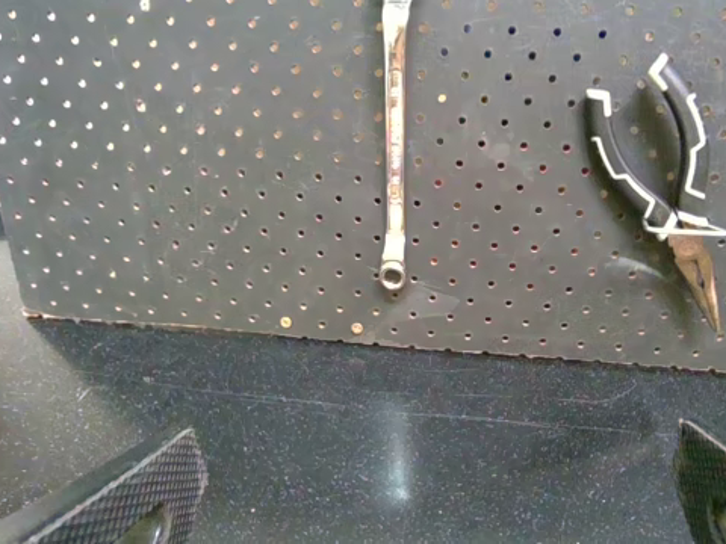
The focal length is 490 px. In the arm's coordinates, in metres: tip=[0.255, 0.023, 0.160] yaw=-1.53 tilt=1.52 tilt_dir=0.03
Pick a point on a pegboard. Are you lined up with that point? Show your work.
Pegboard: at (183, 114)
Spot straight below the gripper: below the image
Gap right in the image ~ -0.174 m
Gap up in the image ~ 0.249 m
Image right, in the arm's axes = (cos(yaw), sin(yaw)) = (cos(-1.53), sin(-1.53)) = (0.041, -0.999)
Image up, in the arm's axes = (-sin(yaw), cos(yaw)) = (0.999, 0.041)
Move = gap right * image right + gap up * image up = -0.174 * (0.041, -0.999) + 0.249 * (0.999, 0.041) = (0.242, 0.184) m
Goal = tip + move = (0.255, 0.023) + (0.242, 0.184) = (0.497, 0.207) m
Length of the move = sqrt(0.242**2 + 0.184**2) = 0.304 m
Lined up (within 0.02 m)? 0.304 >= 0.02, so no
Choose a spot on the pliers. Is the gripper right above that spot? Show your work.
Pliers: at (681, 227)
Spot straight below the gripper: below the image
Gap right in the image ~ 0.143 m
Gap up in the image ~ 0.212 m
Image right, in the arm's axes = (cos(yaw), sin(yaw)) = (cos(-1.53), sin(-1.53)) = (0.041, -0.999)
Image up, in the arm's axes = (-sin(yaw), cos(yaw)) = (0.999, 0.041)
Move = gap right * image right + gap up * image up = 0.143 * (0.041, -0.999) + 0.212 * (0.999, 0.041) = (0.218, -0.134) m
Goal = tip + move = (0.255, 0.023) + (0.218, -0.134) = (0.473, -0.111) m
Length of the move = sqrt(0.218**2 + (-0.134)**2) = 0.256 m
Lined up (within 0.02 m)? 0.256 >= 0.02, so no
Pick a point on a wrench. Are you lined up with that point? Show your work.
Wrench: at (392, 40)
Spot straight below the gripper: below the image
Gap right in the image ~ -0.037 m
Gap up in the image ~ 0.242 m
Image right, in the arm's axes = (cos(yaw), sin(yaw)) = (cos(-1.53), sin(-1.53)) = (0.041, -0.999)
Image up, in the arm's axes = (-sin(yaw), cos(yaw)) = (0.999, 0.041)
Move = gap right * image right + gap up * image up = -0.037 * (0.041, -0.999) + 0.242 * (0.999, 0.041) = (0.240, 0.047) m
Goal = tip + move = (0.255, 0.023) + (0.240, 0.047) = (0.495, 0.070) m
Length of the move = sqrt(0.240**2 + 0.047**2) = 0.245 m
Lined up (within 0.02 m)? 0.245 >= 0.02, so no
